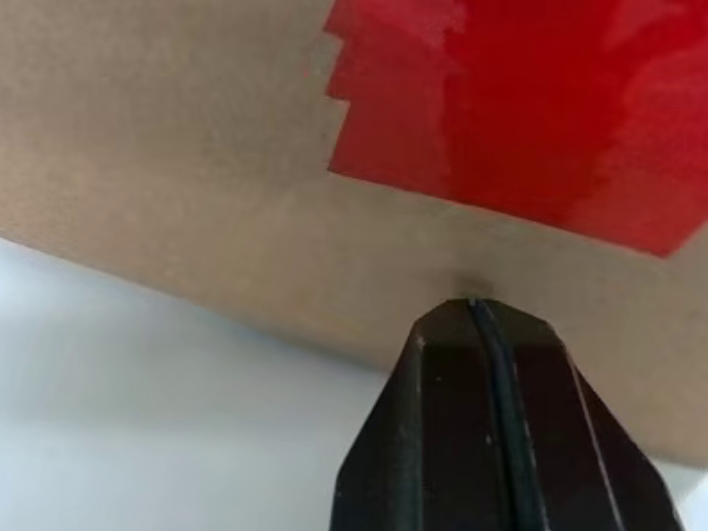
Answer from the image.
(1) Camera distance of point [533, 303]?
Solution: ~0.090 metres
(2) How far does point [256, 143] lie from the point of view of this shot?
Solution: ~0.081 metres
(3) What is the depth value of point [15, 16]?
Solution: ~0.075 metres
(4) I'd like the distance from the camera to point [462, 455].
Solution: ~0.061 metres
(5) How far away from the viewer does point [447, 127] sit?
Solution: ~0.074 metres
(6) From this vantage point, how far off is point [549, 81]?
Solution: ~0.068 metres
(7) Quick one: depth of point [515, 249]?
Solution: ~0.085 metres
